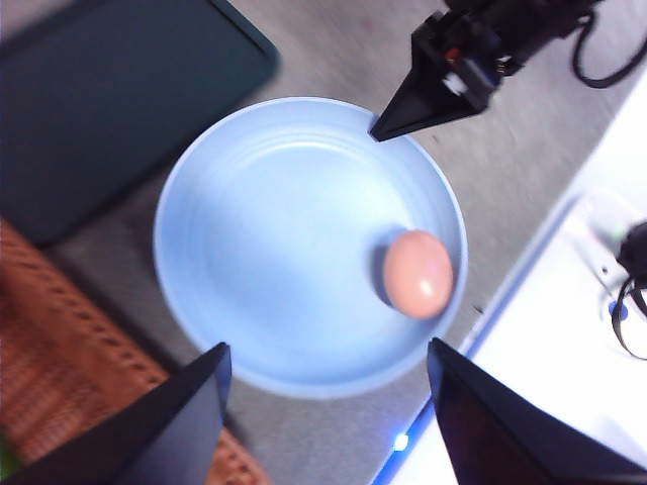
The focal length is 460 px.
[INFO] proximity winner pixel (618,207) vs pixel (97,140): Pixel (97,140)
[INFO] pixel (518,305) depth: 39.6 centimetres
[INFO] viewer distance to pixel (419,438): 34.9 centimetres
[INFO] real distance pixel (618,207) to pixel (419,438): 29.7 centimetres
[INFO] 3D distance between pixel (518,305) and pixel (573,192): 13.7 centimetres
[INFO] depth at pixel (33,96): 36.3 centimetres
